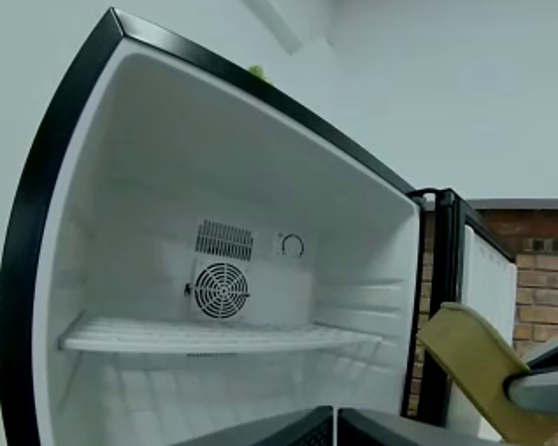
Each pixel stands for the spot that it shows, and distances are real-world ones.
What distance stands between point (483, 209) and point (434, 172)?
0.224 metres

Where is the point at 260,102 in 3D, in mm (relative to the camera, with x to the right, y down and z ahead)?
(-17, -97, 217)

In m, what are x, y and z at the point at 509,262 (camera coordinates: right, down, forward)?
(0.537, 0.068, 0.474)

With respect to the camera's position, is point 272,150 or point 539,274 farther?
point 539,274

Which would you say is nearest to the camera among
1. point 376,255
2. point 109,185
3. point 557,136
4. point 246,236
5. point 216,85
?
point 216,85

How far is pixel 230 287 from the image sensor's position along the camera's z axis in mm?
385

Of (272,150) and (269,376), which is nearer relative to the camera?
(272,150)

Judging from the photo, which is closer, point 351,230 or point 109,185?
point 109,185

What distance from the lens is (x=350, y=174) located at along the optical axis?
0.960 ft

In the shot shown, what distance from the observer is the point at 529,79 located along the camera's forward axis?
645 mm

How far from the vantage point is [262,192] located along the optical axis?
37.5 cm

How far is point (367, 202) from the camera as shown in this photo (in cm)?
35.2

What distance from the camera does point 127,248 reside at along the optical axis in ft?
1.069

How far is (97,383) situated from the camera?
27.3 centimetres

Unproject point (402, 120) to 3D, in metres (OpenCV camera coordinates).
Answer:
(0.440, -0.402, 0.921)

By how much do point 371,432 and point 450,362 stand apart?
0.450ft

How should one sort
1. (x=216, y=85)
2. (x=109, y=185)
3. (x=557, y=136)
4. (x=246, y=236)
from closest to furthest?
(x=216, y=85) < (x=109, y=185) < (x=246, y=236) < (x=557, y=136)

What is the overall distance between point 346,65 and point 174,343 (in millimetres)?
1362

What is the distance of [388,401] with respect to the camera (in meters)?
0.285

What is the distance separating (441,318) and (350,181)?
18.6cm

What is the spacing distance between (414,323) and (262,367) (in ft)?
0.840

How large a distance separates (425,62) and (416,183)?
55.4 cm

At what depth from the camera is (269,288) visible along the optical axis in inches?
16.97
